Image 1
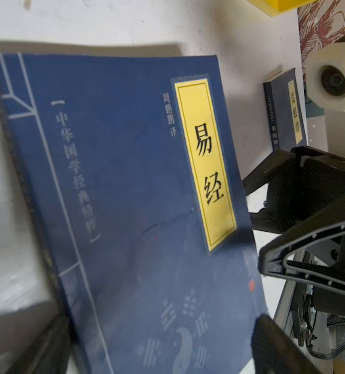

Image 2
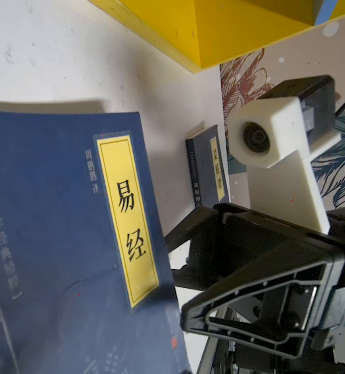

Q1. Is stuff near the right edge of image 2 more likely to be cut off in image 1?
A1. yes

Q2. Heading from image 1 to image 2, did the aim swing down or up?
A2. up

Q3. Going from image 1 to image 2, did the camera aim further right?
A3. yes

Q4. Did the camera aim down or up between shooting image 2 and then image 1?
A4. down

